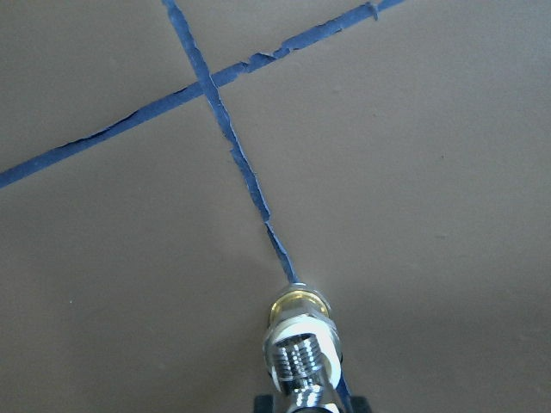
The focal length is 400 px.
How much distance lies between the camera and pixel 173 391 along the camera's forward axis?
29.3 centimetres

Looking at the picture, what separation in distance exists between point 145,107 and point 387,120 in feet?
0.562

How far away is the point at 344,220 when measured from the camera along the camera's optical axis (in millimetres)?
284

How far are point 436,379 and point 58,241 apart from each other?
11.49 inches

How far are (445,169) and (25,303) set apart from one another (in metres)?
0.319

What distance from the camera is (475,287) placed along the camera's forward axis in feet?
0.934

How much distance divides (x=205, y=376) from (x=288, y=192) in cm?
14.8

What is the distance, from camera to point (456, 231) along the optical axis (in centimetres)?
28.3

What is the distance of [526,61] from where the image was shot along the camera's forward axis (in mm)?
275

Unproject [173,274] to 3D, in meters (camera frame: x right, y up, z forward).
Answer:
(-0.075, -0.051, 0.288)

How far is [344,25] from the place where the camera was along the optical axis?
0.276m

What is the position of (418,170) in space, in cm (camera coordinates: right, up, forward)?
(10.0, 2.4, 28.1)

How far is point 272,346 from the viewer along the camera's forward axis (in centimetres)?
20.4

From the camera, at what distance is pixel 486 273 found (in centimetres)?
28.4

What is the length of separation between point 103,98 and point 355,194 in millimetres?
191

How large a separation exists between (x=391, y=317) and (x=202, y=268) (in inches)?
5.53

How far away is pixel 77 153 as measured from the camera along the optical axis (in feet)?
0.933

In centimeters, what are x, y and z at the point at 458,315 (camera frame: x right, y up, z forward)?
(13.1, -7.9, 28.6)
